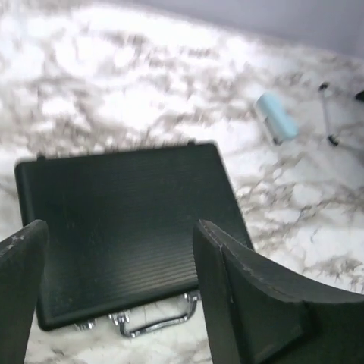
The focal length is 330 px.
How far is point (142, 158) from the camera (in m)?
0.458
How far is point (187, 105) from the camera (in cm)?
60.1
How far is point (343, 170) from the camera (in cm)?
65.6
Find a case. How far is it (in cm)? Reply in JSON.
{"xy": [124, 197], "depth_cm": 42.8}
